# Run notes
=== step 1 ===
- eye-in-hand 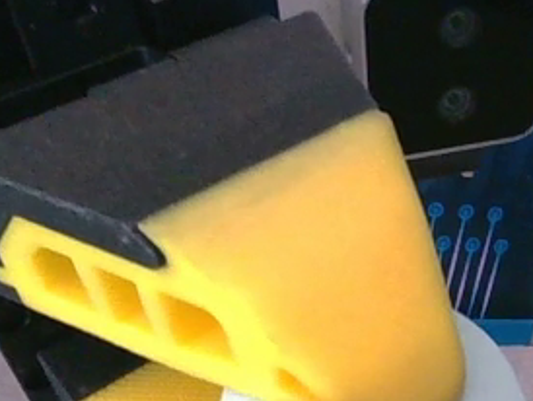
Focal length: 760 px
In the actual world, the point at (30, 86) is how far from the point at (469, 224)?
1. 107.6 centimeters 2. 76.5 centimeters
2
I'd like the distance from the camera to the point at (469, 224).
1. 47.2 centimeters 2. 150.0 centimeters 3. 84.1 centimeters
3
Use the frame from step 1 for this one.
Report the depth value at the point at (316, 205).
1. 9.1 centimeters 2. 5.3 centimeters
1
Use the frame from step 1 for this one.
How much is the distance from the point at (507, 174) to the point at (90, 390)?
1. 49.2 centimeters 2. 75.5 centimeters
2
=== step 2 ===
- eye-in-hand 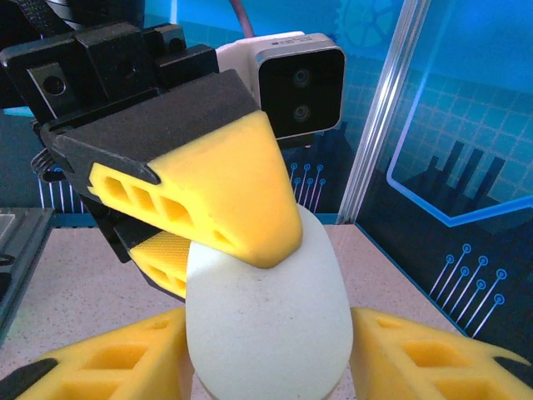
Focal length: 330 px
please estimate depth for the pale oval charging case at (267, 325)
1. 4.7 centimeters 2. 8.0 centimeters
2
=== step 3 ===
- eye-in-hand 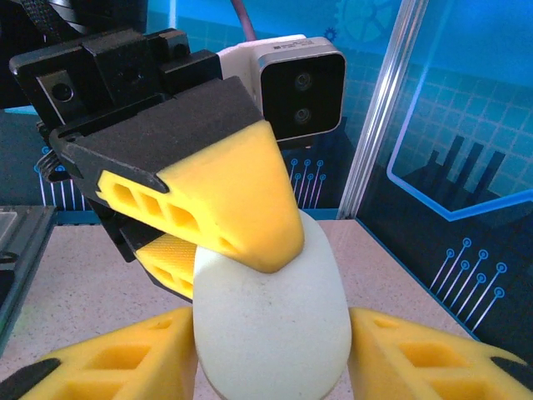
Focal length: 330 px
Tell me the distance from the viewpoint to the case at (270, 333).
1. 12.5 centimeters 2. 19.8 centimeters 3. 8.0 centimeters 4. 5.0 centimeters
3
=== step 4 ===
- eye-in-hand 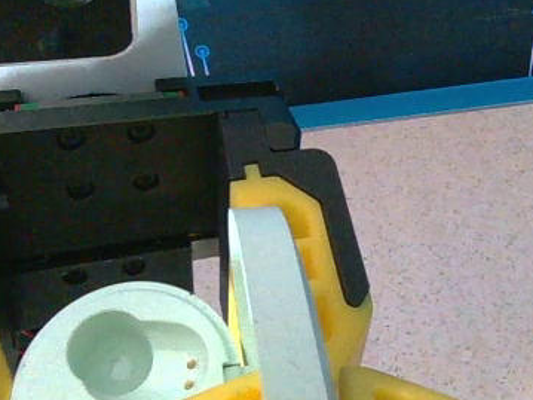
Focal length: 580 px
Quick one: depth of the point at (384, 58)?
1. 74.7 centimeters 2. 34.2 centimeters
1
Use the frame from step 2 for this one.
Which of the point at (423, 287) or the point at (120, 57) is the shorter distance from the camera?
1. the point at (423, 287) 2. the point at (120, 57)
2
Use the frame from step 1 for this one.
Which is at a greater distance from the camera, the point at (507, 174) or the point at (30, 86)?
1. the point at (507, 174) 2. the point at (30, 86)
1
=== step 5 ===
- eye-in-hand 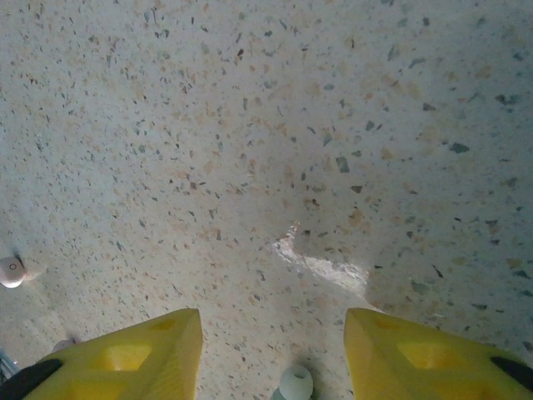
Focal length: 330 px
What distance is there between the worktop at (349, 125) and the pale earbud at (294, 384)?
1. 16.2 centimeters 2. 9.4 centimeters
2
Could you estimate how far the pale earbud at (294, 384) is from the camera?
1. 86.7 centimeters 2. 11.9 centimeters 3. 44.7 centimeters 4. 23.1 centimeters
2
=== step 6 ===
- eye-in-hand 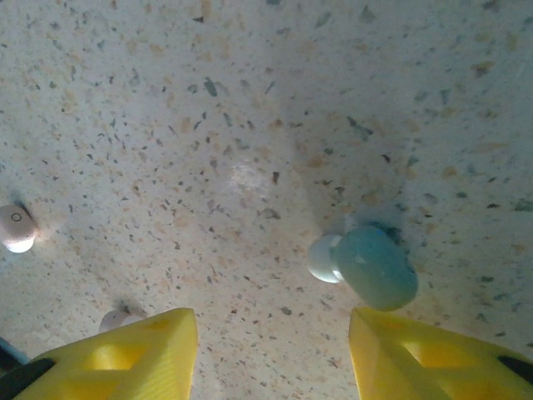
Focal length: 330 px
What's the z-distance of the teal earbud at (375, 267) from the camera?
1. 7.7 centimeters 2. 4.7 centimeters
1
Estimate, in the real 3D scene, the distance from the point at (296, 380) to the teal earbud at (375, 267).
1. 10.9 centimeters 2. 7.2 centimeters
2
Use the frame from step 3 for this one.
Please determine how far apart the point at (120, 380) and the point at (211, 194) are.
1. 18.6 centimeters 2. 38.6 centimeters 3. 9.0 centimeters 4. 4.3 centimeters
4
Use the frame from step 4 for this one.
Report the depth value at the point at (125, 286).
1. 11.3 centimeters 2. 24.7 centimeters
1
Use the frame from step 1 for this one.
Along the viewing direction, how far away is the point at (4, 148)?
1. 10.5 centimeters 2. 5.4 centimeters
1
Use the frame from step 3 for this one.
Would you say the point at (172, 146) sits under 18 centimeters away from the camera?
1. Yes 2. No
1
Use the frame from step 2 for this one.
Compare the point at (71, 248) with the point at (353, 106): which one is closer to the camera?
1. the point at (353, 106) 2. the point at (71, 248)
2
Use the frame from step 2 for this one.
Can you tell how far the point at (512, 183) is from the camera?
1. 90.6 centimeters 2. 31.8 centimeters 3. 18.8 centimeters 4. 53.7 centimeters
4
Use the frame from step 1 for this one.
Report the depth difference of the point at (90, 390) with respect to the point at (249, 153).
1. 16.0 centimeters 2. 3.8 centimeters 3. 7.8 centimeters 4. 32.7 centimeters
2
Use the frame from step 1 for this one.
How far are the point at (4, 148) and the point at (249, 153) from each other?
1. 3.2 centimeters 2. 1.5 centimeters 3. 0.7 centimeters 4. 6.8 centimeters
1
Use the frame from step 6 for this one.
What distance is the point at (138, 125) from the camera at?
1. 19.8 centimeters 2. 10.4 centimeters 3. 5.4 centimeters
2
